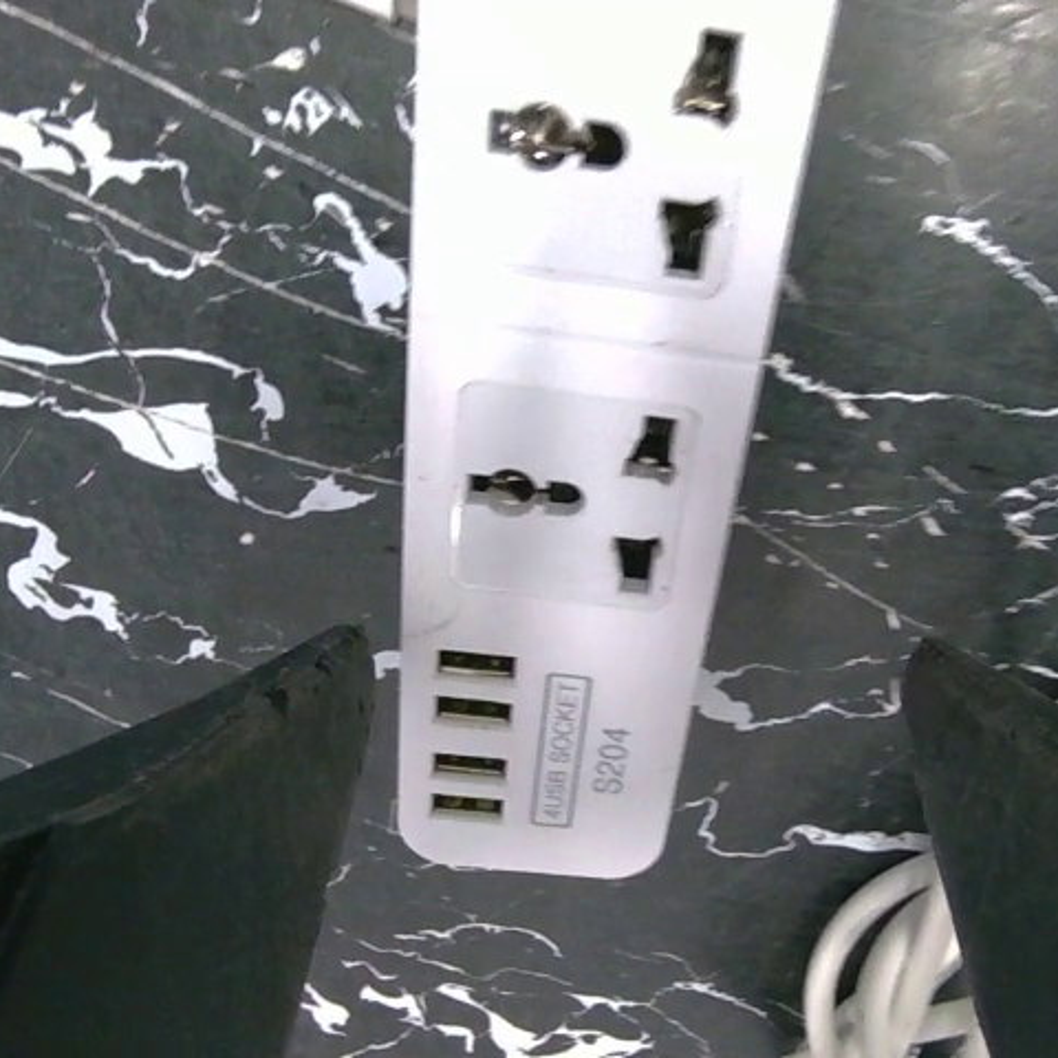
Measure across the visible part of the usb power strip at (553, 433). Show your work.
Real span: about 4.8 cm
Edge pixels: (408, 430), (747, 439)
Apparent span = sqrt((747 - 408)^2 + (439 - 430)^2) = 339 px
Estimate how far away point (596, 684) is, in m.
0.16
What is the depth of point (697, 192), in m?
0.12
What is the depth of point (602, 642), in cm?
15.4
